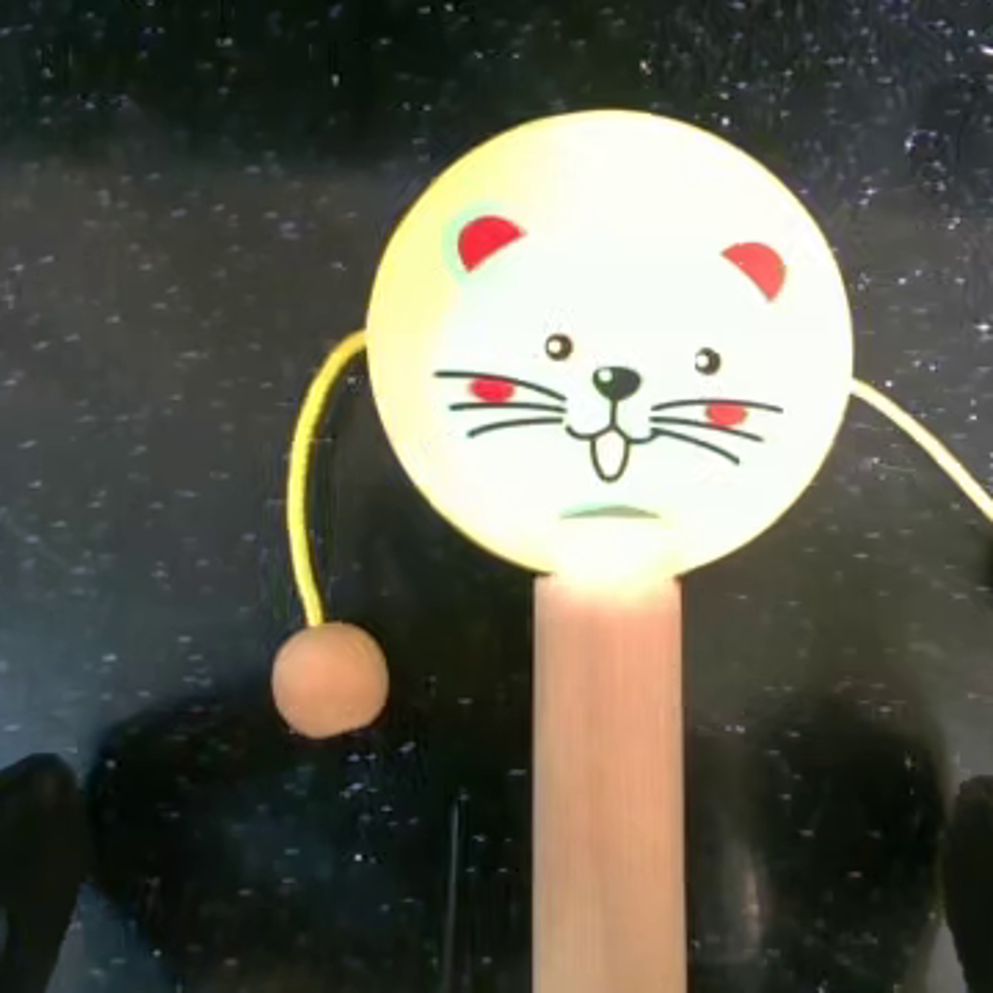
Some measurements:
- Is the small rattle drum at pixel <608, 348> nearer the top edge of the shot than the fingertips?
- yes
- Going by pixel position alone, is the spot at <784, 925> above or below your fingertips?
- below
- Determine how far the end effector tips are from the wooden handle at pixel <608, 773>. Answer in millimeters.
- 17 millimeters
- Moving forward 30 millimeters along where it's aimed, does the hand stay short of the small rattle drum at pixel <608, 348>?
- no
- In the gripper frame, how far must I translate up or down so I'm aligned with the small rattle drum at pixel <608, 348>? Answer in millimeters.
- 45 millimeters up
